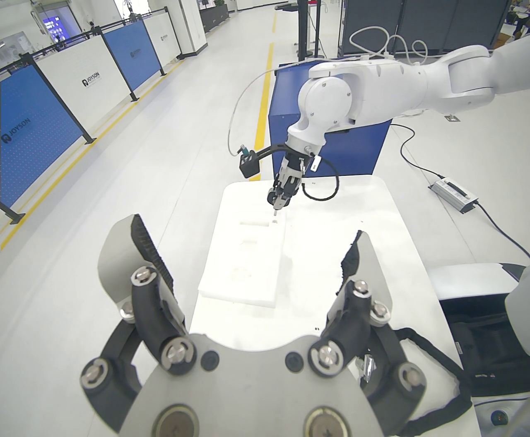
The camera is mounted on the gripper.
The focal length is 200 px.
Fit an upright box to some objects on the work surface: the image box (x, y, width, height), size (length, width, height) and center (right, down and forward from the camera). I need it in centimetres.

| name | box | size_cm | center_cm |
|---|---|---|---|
| white foam tray | [198, 186, 88, 122] | [36.9, 22.1, 4.2] | [-5.6, 6.7, 59.7] |

